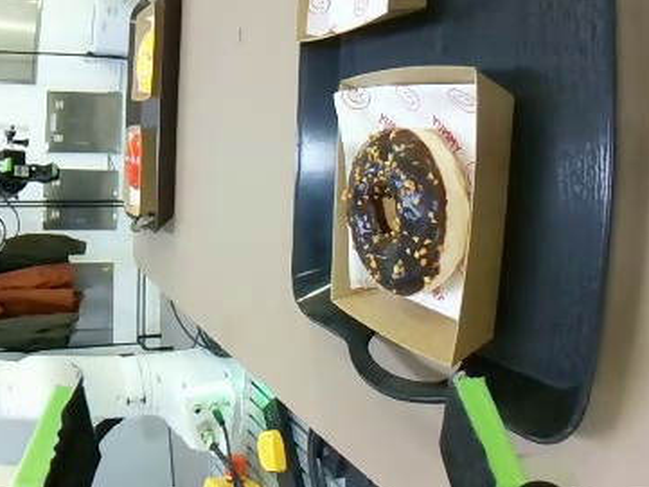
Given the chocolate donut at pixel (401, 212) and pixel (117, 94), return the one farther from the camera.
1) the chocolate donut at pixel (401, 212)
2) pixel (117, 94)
2) pixel (117, 94)
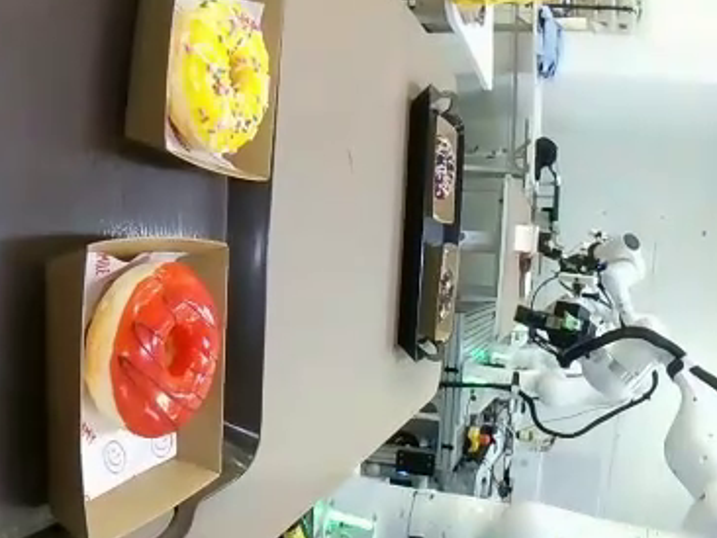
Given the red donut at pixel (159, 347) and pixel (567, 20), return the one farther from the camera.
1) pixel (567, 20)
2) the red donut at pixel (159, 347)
1) pixel (567, 20)
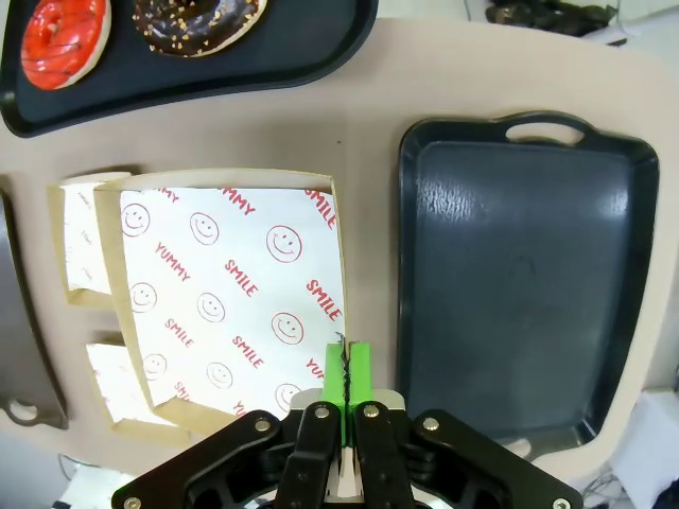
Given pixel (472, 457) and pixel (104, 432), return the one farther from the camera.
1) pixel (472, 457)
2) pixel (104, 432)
2) pixel (104, 432)
